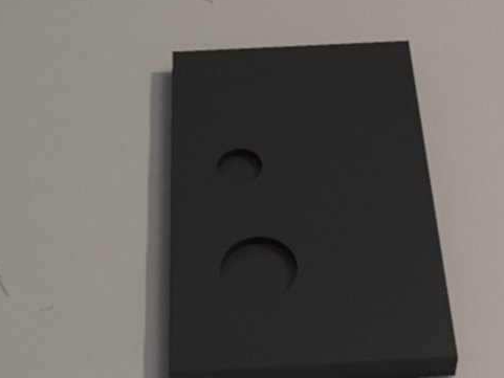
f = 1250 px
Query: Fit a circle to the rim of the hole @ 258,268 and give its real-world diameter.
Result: 0.8 in
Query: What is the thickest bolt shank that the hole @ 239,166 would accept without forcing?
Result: 0.5 in
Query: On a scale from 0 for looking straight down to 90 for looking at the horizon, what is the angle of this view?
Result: 37 degrees
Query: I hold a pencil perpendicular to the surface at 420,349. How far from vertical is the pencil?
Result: 0 degrees
